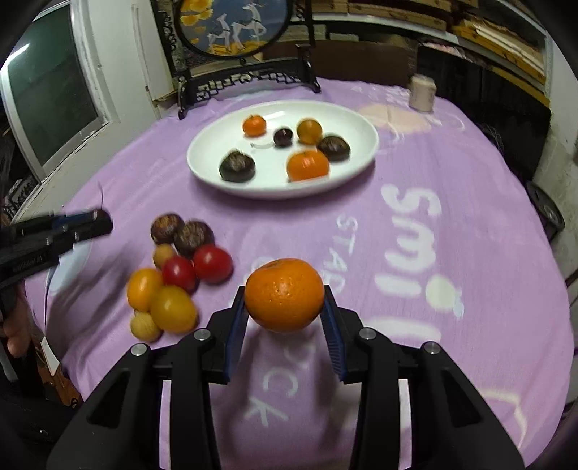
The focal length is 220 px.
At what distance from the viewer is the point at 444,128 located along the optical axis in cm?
32.8

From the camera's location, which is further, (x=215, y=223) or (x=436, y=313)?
(x=215, y=223)

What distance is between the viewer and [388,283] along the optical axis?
0.524 ft

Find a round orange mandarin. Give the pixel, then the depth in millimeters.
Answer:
(284, 294), 98 millimeters

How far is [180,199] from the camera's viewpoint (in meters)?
0.254

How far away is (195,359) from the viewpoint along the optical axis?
6.3cm

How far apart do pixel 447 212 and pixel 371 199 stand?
0.090 metres

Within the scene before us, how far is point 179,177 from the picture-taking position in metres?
0.283

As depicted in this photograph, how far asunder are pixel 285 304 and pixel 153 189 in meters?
0.271

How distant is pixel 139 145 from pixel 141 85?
3.631 ft

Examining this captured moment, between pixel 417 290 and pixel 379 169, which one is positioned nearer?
pixel 417 290

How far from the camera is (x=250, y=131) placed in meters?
0.307

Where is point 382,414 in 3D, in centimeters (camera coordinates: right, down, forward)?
(2.6, 4.8, 4.1)

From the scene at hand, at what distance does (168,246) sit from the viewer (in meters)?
0.183

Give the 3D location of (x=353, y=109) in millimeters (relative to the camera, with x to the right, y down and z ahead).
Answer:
(140, -262, 393)

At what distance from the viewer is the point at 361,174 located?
25.0cm

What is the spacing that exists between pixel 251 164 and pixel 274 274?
0.170 meters
